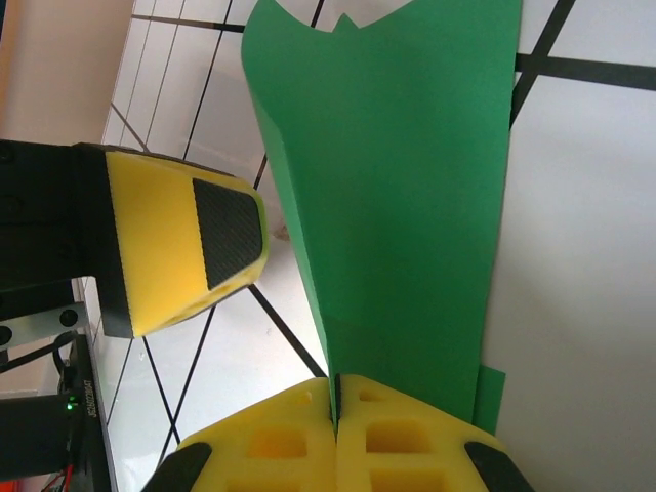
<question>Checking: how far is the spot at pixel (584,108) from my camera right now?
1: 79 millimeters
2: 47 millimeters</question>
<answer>1</answer>
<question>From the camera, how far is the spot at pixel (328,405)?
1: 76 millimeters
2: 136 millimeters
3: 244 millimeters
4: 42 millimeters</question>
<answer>1</answer>
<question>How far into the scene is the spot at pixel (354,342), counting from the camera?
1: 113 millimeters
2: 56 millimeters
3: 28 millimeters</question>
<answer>1</answer>
